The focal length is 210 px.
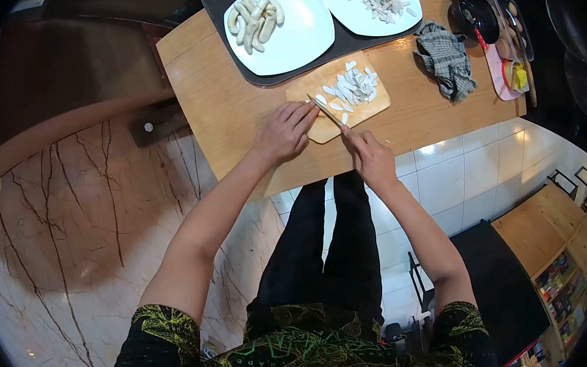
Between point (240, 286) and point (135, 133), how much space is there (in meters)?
0.64

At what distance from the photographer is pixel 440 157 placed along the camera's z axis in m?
1.05

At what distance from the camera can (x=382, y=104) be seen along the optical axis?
1.397 feet

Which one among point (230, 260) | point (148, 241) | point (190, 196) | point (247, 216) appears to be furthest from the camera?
point (247, 216)

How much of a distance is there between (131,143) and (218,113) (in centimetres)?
26.1

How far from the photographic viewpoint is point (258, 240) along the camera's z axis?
0.99m

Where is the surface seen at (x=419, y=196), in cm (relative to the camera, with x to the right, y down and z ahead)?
(79.6, 7.7, 118.2)

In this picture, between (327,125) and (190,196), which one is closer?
(327,125)

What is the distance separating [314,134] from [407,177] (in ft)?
3.17

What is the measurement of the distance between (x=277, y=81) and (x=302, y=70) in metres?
0.06

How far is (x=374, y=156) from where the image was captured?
39.8 cm

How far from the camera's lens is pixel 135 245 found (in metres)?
0.39

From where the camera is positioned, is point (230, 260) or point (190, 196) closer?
point (190, 196)

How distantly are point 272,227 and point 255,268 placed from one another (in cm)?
35.0

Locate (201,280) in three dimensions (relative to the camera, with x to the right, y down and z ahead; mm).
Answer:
(-127, 134, 255)

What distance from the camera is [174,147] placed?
63.1 centimetres

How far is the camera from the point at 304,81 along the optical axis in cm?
42.3

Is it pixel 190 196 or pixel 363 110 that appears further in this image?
pixel 190 196

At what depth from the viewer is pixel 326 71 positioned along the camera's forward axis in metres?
0.41

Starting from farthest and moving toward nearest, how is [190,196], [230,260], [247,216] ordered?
1. [247,216]
2. [230,260]
3. [190,196]

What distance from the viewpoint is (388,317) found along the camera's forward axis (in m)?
1.74

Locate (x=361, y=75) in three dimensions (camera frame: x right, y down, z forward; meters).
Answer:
(0.143, -0.224, 0.387)

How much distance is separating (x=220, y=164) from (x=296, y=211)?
13.87 inches
